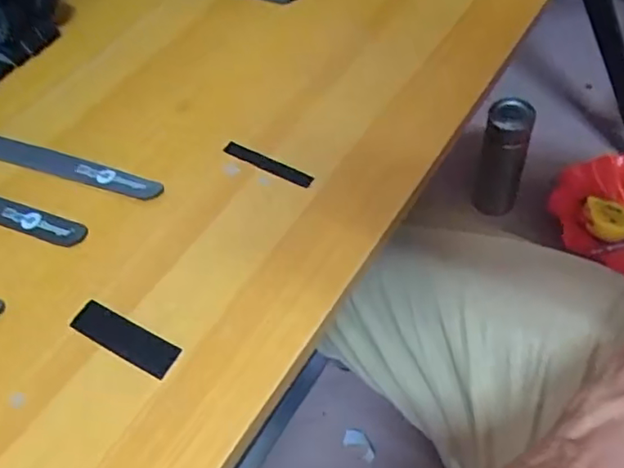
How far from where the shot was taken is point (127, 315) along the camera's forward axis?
1.092 ft

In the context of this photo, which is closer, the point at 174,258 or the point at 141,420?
the point at 141,420

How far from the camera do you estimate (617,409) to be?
272mm

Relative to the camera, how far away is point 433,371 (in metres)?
0.410

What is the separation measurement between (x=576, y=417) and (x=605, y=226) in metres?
0.711

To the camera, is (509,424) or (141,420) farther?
(509,424)

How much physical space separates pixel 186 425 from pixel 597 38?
112.2 centimetres

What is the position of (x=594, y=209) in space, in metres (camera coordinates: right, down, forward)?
(0.436, -0.038, 0.911)

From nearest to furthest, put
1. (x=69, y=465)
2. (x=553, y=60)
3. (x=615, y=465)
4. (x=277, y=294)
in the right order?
(x=615, y=465), (x=69, y=465), (x=277, y=294), (x=553, y=60)

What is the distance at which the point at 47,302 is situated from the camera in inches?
13.43

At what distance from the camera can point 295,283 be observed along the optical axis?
0.333 metres

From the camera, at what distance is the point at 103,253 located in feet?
1.176

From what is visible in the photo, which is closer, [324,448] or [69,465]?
[69,465]

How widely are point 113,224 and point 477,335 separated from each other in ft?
0.813

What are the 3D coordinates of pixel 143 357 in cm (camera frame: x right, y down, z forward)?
(-9.0, 6.6, 31.5)

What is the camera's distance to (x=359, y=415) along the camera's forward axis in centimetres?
76.6

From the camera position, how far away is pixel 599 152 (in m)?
1.093

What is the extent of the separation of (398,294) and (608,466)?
0.567 feet

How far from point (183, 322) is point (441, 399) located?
7.65 inches

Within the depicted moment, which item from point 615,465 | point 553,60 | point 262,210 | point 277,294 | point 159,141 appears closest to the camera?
point 615,465

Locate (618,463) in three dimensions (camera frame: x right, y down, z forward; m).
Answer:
(0.133, 0.099, 0.256)

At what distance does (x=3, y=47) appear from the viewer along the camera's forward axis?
47.0cm

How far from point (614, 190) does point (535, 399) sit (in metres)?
0.739
